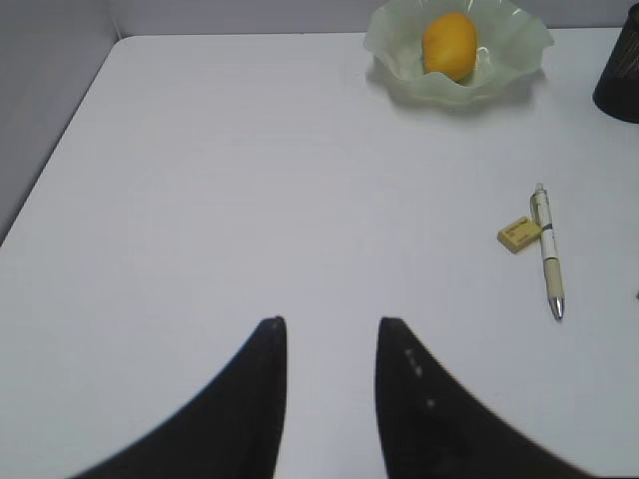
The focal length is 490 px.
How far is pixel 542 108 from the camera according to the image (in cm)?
56.1

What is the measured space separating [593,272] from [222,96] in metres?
0.438

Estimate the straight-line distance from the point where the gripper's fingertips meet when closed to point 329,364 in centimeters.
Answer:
25.6

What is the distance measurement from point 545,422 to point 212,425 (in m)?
0.328

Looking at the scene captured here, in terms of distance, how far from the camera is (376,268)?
421 millimetres

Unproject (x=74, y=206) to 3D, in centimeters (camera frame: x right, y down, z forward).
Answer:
(-23.9, -1.6, 48.2)

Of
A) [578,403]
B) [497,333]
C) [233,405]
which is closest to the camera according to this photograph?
[233,405]

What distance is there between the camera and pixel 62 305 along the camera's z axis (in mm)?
407

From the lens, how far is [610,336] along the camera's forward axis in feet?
1.227

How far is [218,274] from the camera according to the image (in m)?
0.422

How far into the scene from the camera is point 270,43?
676 millimetres

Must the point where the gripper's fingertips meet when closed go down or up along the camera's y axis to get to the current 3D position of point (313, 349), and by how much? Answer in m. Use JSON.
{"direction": "down", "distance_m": 0.065}

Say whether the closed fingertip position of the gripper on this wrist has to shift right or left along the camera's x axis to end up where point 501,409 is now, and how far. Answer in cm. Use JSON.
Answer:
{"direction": "right", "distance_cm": 12.3}

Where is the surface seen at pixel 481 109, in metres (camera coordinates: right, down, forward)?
(0.185, -0.130, 0.565)

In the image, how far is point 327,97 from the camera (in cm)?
59.0

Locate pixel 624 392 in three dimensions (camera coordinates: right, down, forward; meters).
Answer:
(0.213, 0.119, 0.346)

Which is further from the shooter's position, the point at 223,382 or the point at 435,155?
the point at 435,155

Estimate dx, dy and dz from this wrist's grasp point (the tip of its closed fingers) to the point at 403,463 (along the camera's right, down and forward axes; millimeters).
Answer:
(13, 11, -33)

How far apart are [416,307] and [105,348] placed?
0.803 ft

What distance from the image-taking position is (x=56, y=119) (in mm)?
549

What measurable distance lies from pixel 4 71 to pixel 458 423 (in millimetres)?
530

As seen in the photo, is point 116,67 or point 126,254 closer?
point 126,254

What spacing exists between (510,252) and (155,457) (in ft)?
1.341

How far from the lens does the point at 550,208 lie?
46.1 centimetres

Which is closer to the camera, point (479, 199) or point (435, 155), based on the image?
point (479, 199)

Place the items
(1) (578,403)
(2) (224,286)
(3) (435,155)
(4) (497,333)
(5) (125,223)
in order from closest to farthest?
(1) (578,403), (4) (497,333), (2) (224,286), (5) (125,223), (3) (435,155)

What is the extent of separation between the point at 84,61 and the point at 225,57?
171 mm
